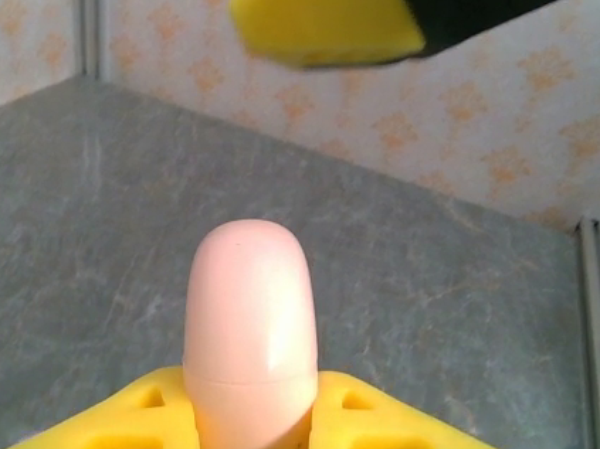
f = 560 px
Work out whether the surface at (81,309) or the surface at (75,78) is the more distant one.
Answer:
the surface at (75,78)
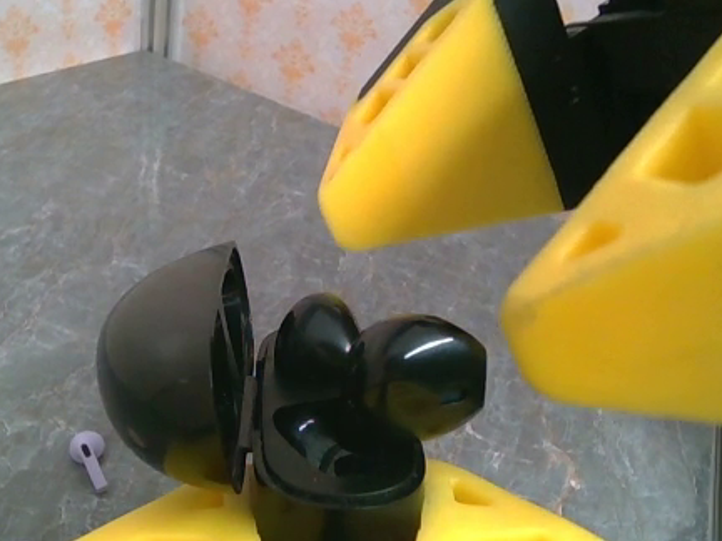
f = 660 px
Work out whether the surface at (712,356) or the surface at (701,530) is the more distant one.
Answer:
the surface at (701,530)
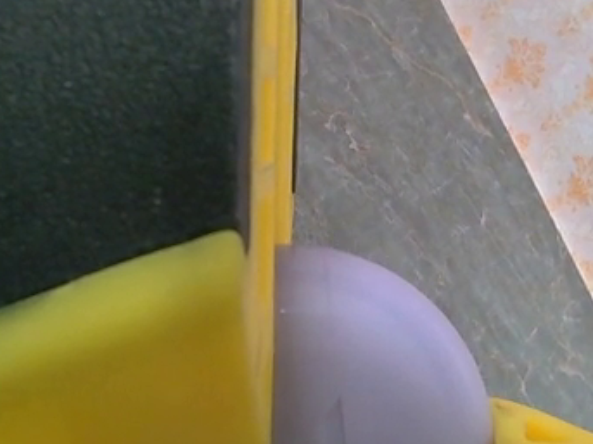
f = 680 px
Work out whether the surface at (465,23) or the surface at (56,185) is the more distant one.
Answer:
the surface at (465,23)
